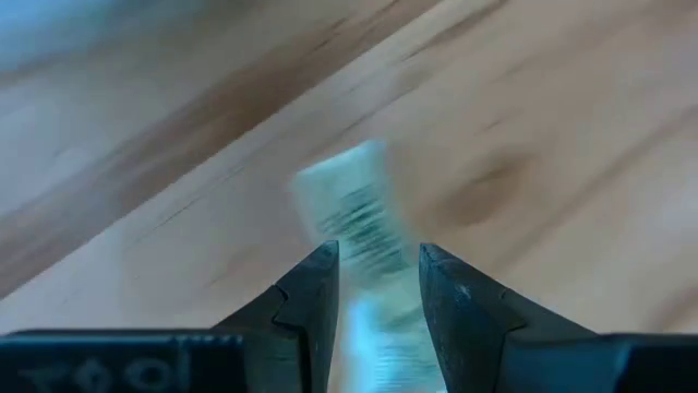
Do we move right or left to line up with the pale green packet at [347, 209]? It's left for the pale green packet at [347, 209].
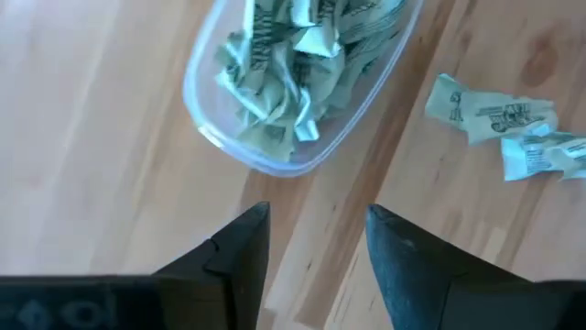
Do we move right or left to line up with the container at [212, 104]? It's left for the container at [212, 104].
